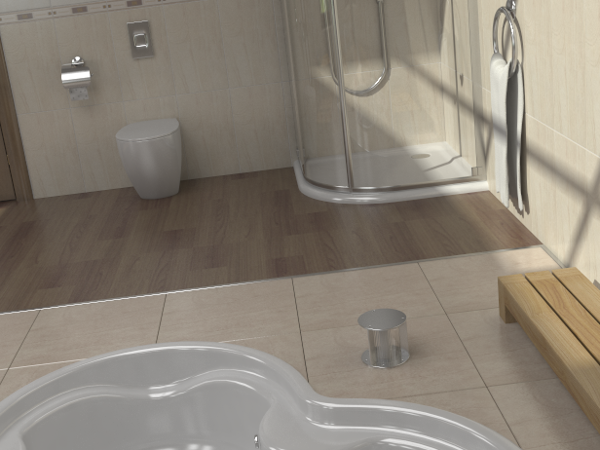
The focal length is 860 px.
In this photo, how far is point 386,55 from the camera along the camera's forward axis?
4001mm

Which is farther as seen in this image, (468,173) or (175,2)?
(175,2)

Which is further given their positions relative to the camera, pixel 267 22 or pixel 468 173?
pixel 267 22

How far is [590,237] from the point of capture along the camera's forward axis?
2942mm

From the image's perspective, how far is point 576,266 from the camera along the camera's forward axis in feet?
10.2

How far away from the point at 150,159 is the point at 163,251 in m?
0.77

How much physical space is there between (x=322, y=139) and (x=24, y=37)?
180 cm

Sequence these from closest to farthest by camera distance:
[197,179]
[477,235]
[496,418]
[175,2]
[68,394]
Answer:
[496,418], [68,394], [477,235], [175,2], [197,179]

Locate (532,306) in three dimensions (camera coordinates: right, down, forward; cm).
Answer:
(70, 24, 263)

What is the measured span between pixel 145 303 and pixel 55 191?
1.91m

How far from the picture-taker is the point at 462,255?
3.44m

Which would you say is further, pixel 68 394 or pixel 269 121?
pixel 269 121

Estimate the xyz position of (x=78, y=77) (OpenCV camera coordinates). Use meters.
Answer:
(-1.21, -0.80, 4.65)

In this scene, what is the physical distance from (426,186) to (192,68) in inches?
60.1

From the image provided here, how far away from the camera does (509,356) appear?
2647mm

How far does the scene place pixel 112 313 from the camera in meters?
3.28

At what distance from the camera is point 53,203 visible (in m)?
4.86

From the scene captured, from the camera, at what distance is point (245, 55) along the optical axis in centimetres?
481

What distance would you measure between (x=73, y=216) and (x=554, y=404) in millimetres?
2939

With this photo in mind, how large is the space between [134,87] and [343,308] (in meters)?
2.31

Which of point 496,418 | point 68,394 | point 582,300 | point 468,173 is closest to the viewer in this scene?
point 496,418

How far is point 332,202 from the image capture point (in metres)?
4.30

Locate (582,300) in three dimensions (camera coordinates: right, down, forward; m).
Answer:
(0.85, 0.23, 2.64)
